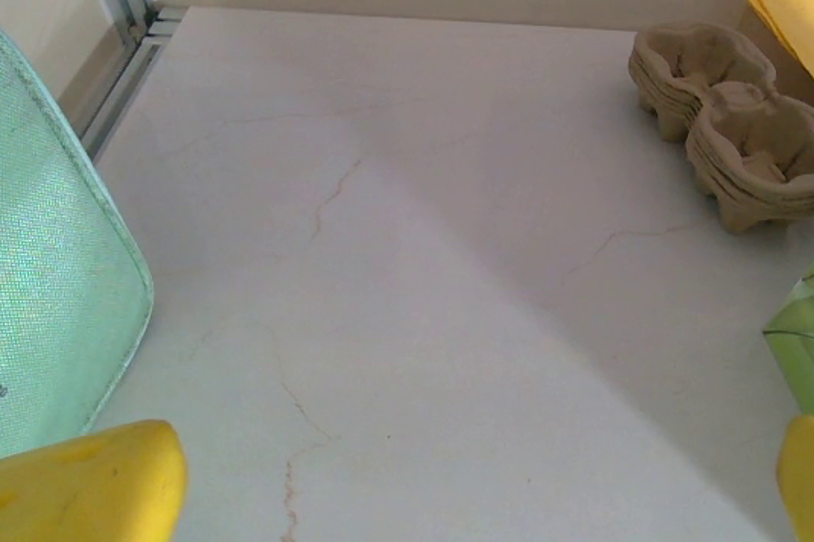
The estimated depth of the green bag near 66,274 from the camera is 27.8 centimeters.
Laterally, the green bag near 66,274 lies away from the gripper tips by 19.3 centimeters left.
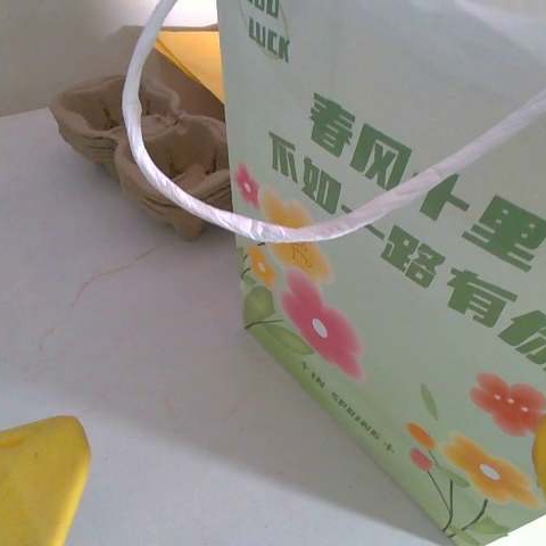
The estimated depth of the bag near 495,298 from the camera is 13.6 centimeters.
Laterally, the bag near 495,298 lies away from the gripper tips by 5.7 centimeters right.
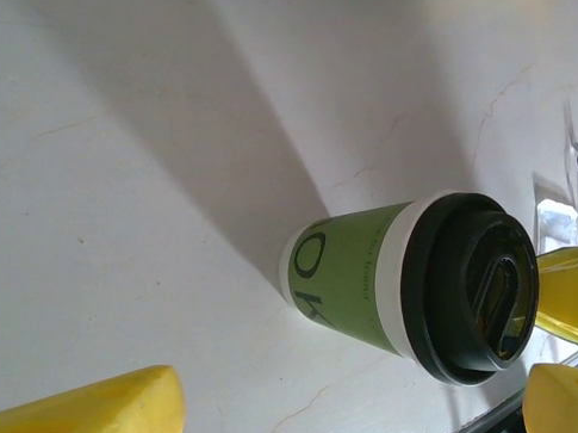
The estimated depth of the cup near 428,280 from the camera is 19.7 centimeters.
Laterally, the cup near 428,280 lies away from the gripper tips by 3.3 centimeters right.
